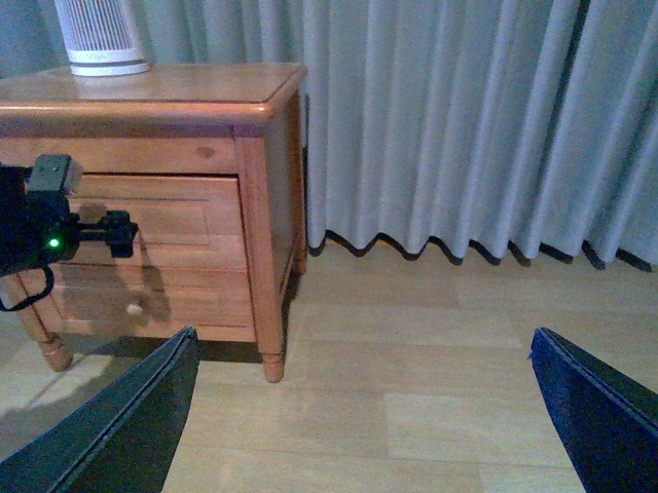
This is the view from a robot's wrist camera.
How far does the hand need to go straight ahead to be even with the nightstand, in cm? Digits only. -> 40.5
How far must I translate sideways so my jaws align with the nightstand, in cm? Digits only. Use signs: + is right. -> -9.0
